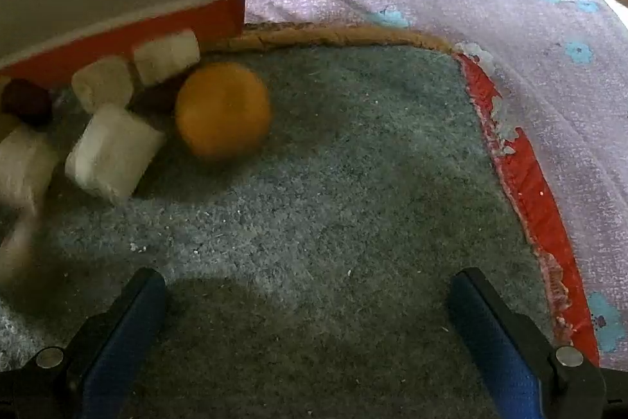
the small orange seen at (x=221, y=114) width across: 3.3 centimeters.
